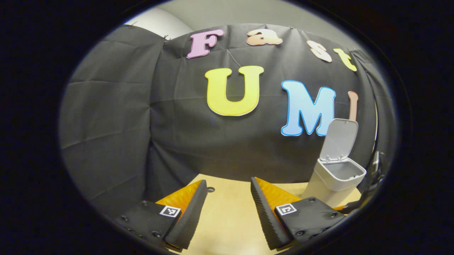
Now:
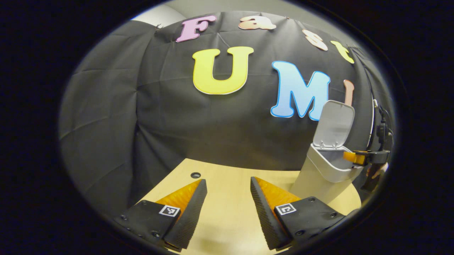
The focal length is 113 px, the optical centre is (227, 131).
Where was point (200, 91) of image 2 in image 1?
[215, 112]
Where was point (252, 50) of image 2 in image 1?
[262, 70]
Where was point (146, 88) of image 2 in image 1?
[160, 105]
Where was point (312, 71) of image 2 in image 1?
[318, 87]
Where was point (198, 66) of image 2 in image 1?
[211, 87]
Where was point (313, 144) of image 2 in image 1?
[319, 159]
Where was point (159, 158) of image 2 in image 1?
[173, 173]
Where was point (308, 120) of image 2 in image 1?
[316, 136]
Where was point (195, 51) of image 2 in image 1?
[207, 70]
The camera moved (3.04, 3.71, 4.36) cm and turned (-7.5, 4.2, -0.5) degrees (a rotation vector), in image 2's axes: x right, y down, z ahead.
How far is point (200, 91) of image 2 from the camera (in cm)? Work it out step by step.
Match in image 1: (215, 112)
Lens distortion: too large to triangulate
Estimated depth ≈ 58.2 cm
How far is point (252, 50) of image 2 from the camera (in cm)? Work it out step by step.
Match in image 1: (262, 70)
Lens distortion: too large to triangulate
Estimated depth ≈ 47.3 cm
